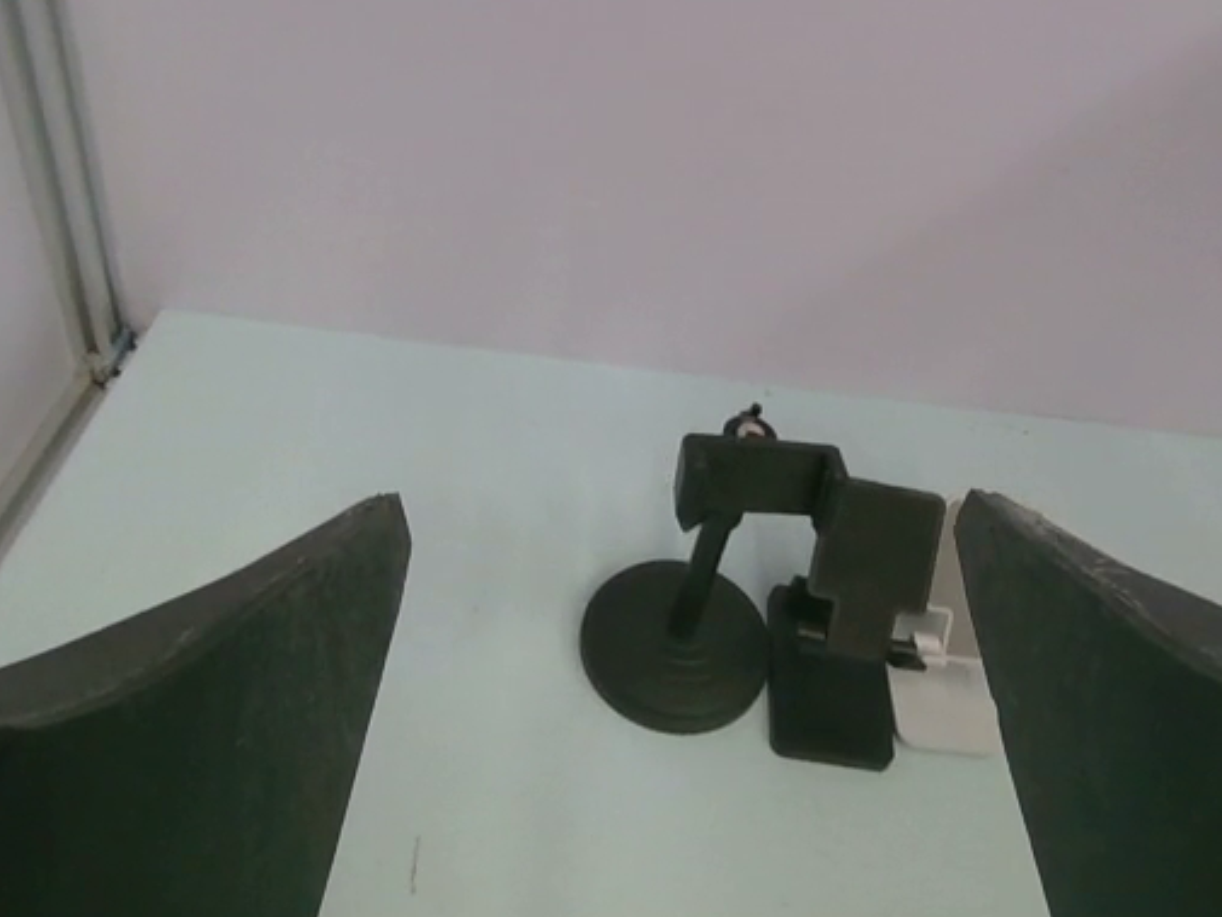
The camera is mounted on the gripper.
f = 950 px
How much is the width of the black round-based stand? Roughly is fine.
11 cm
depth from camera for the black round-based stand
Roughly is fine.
54 cm
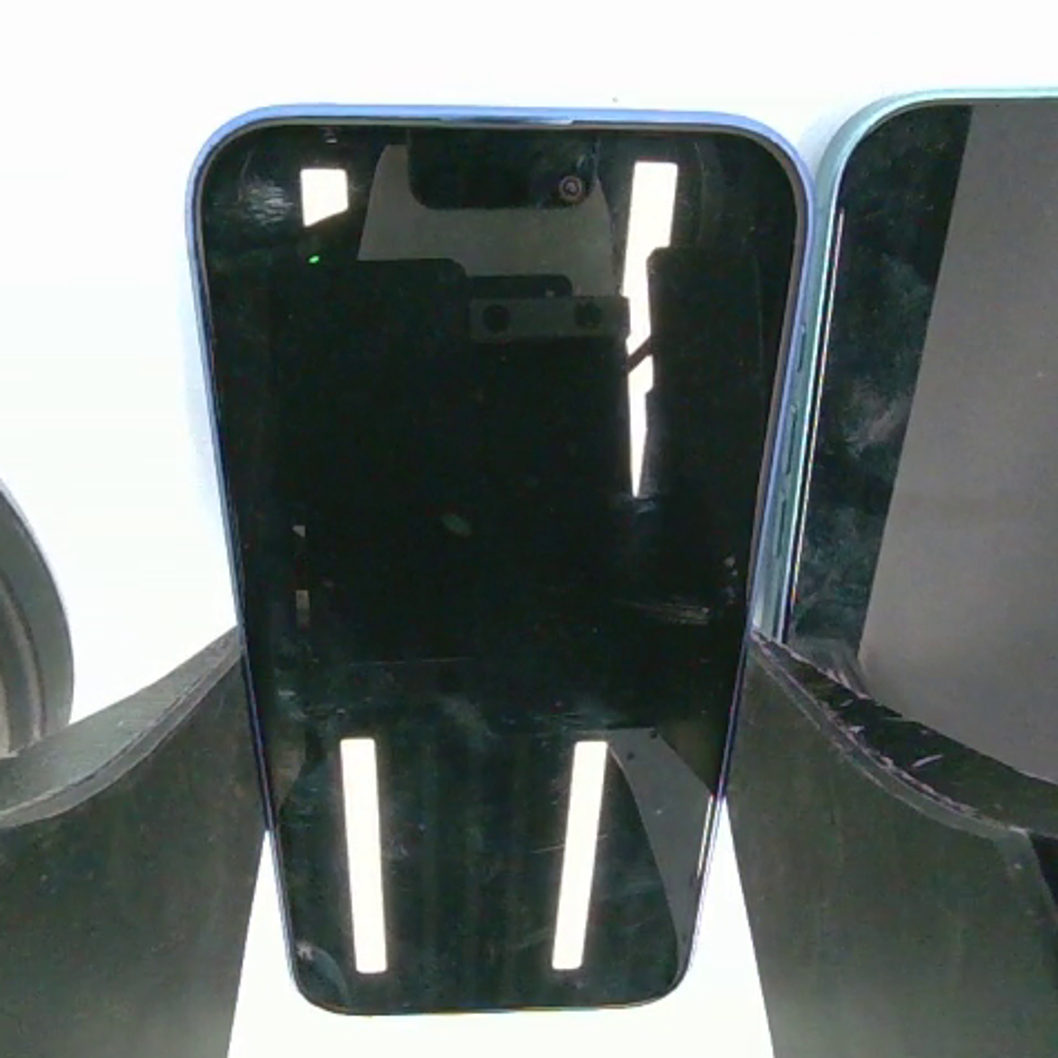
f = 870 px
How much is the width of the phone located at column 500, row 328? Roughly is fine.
7 cm
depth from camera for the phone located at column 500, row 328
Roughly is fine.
11 cm
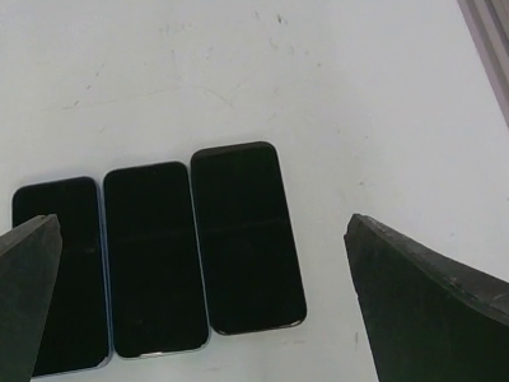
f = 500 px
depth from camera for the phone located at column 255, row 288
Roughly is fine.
36 cm
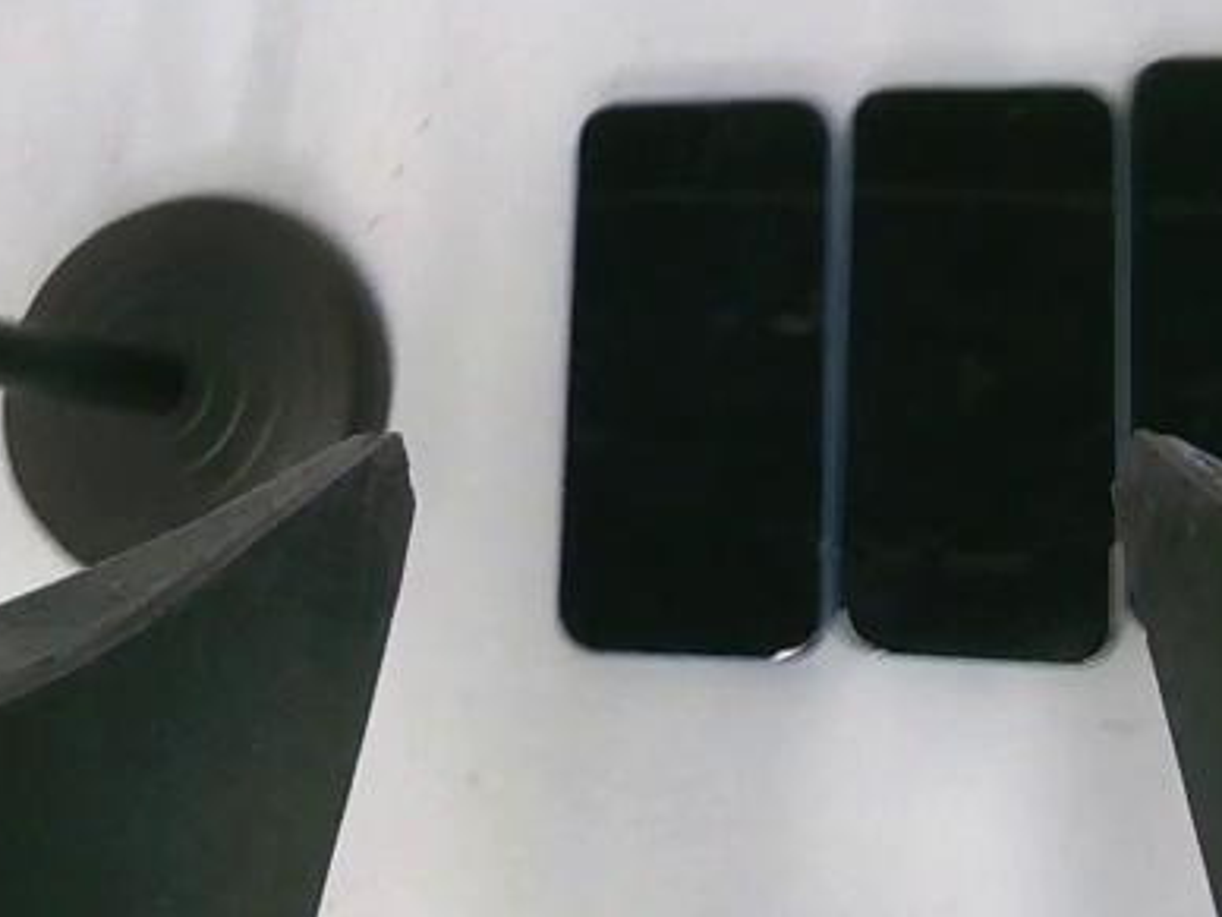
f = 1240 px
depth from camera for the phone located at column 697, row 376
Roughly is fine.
32 cm
